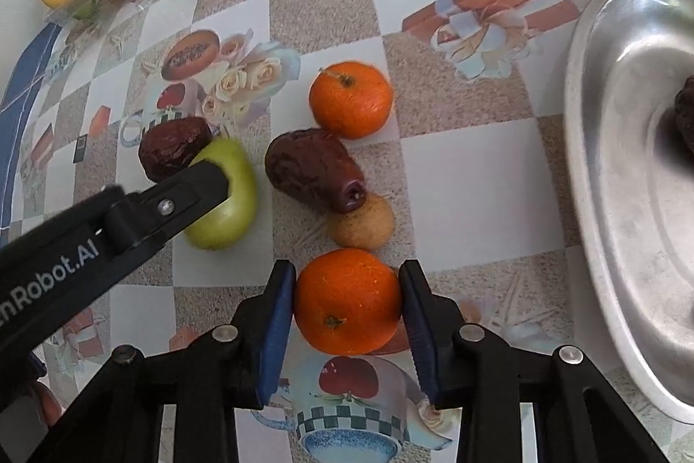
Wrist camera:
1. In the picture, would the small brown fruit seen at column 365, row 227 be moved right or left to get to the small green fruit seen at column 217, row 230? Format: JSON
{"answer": "left"}
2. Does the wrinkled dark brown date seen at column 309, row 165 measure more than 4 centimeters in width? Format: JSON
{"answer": false}
